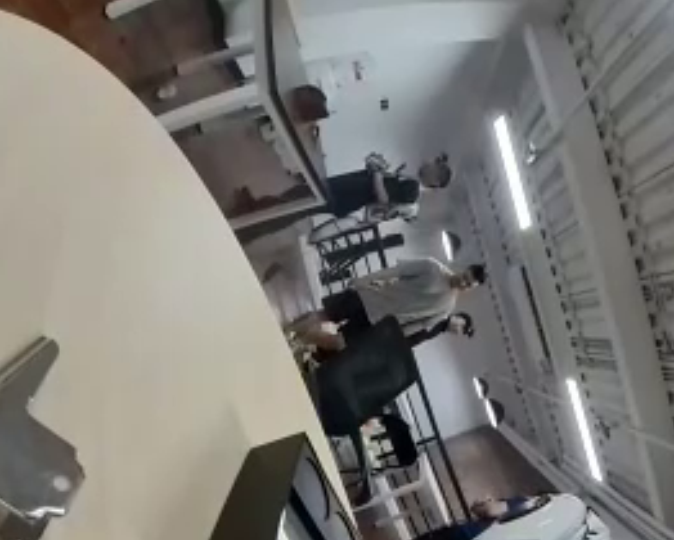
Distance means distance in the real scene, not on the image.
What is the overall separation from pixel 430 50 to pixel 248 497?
4.138 m

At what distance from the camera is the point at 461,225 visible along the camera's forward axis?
14.072ft

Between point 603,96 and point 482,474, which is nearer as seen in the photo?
point 603,96

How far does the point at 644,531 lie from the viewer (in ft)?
7.120

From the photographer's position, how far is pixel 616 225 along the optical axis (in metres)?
2.587

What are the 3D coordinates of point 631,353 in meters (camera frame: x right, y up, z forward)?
(2.261, -0.617, 2.407)

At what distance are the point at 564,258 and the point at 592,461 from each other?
2219 millimetres

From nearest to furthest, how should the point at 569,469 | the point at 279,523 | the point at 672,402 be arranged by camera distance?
the point at 279,523 → the point at 672,402 → the point at 569,469

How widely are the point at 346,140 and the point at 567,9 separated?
2776 millimetres

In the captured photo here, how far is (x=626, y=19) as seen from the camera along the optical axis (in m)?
2.118

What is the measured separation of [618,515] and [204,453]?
398.7 centimetres

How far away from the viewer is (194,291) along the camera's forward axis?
53.3cm

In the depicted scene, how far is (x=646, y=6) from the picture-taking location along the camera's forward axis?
1880 mm

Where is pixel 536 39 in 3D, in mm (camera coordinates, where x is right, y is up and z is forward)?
(1490, 2131, 3007)

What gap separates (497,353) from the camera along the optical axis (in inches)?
143.01

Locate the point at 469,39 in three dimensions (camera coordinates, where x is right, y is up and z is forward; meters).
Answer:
(0.990, 2.162, 3.359)

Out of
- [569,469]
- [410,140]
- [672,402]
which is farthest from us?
[410,140]

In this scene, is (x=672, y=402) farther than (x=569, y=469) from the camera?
No

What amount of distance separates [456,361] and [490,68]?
122.35 inches

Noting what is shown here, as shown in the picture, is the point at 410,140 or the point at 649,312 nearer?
the point at 649,312

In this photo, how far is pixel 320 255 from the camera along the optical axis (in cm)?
496.3

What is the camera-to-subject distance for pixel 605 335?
294.4 cm

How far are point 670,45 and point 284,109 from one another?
230.0 cm
